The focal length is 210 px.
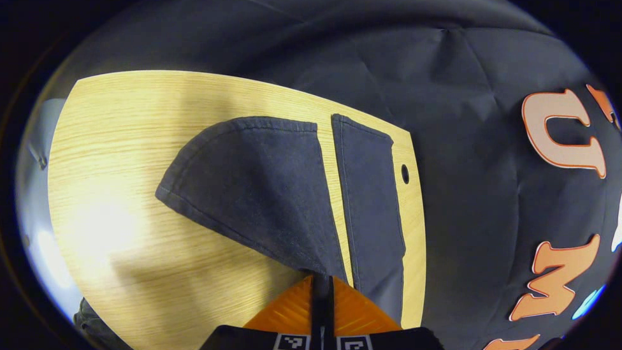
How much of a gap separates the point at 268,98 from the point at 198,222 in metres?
0.186

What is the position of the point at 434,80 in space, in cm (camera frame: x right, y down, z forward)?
(42.1, -39.4, 54.6)

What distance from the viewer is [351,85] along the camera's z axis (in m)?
0.692

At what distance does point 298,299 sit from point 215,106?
0.697 ft

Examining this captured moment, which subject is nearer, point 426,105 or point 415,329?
point 415,329

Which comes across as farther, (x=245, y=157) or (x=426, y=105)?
(x=426, y=105)

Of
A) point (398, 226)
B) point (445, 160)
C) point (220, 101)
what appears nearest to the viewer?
point (220, 101)

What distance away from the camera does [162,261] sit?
0.123 m

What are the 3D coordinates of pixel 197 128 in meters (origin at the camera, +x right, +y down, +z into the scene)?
(-0.110, -0.054, 0.173)

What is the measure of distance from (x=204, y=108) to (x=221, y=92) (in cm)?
3.2

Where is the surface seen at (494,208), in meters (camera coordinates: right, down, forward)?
(0.572, 0.101, 0.435)

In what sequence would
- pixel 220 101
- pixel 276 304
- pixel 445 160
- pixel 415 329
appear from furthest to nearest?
pixel 445 160 > pixel 220 101 > pixel 276 304 > pixel 415 329

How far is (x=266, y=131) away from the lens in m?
0.222

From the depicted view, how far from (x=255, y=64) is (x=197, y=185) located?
65.8 centimetres

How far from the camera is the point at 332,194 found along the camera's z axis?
0.956ft

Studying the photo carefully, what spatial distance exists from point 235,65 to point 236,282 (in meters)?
0.742

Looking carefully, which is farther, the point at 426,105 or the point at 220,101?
the point at 426,105

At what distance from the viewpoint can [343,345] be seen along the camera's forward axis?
52mm

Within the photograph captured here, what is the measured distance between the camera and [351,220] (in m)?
0.311

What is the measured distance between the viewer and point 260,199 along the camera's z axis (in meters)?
0.199

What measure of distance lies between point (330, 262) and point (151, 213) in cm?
22.4

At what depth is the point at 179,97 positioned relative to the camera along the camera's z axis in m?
0.161

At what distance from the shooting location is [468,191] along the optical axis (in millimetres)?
515
